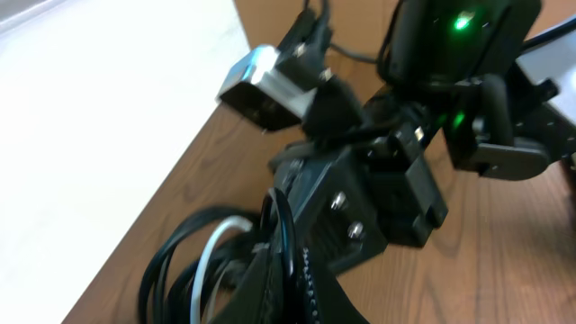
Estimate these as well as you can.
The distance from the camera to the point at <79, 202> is 18.8 inches.
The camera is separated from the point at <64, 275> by 18.3 inches.
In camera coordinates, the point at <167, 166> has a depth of 25.8 inches.
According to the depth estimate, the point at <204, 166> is 25.5 inches from the camera.
